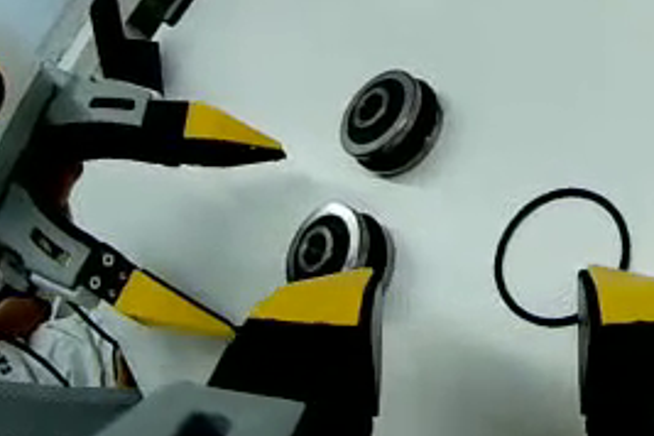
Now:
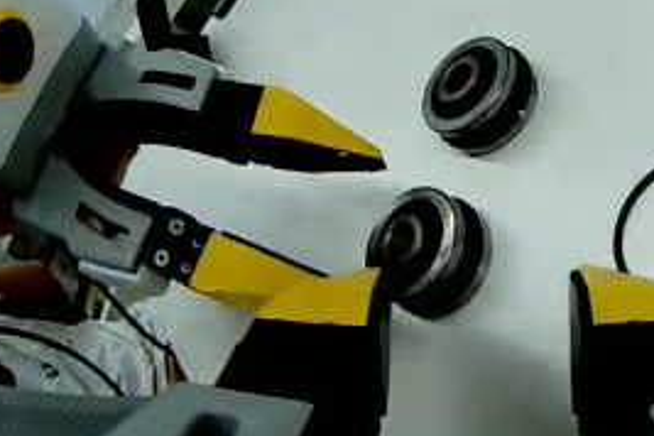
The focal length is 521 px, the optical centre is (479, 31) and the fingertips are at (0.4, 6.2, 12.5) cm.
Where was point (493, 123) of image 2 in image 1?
[401, 148]
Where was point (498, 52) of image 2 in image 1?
[406, 84]
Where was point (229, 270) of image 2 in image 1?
[145, 299]
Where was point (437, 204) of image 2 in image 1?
[346, 219]
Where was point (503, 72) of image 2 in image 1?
[410, 102]
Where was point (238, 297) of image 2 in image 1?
[152, 322]
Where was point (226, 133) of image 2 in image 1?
[162, 141]
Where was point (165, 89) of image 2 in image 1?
[110, 111]
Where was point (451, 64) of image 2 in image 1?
[366, 94]
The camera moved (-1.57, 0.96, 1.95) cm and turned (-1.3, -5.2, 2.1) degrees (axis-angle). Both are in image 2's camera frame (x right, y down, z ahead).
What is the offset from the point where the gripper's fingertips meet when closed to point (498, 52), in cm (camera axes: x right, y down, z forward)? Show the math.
Match in image 1: (406, 84)
Lens distortion: small
With the camera's turn undone = (406, 84) rotated by (1.3, 5.2, -2.1) degrees = (456, 73)
Shift in x = 456 - 498 = -42 px
Pixels from centre = 456 - 479 = -23 px
Depth = (focal length * move right - pixels from centre * move ahead) / shift = (521 * (-1.57) - (-23) * 1.95) / (-42) = (-817.97 - (-44.85)) / (-42) = -773.12 / (-42) = 18.4 cm
Right of the camera = (x - centre x) * depth / focal length = (498 - 479) * 18.4 / 521 = 0.7 cm
Down from the camera = (y - centre y) * depth / focal length = (52 - 31) * 18.4 / 521 = 0.7 cm
Offset = (right, down, depth) - fingertips = (0.7, 0.7, 18.4) - (0.4, 6.2, 12.5) = (0.3, -5.5, 5.9) cm
Would the fingertips close on that exact spot? no
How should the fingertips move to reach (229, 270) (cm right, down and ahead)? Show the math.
Match in image 1: (145, 299)
Lens distortion: too large to triangulate
Depth by eye: about 13.2 cm
Right of the camera: about -7.6 cm
Down from the camera: about 7.2 cm
Offset = (right, down, depth) - fingertips = (-7.6, 7.2, 13.2) - (0.4, 6.2, 12.5) = (-8.0, 1.0, 0.7) cm
Would the fingertips close on that exact spot? no
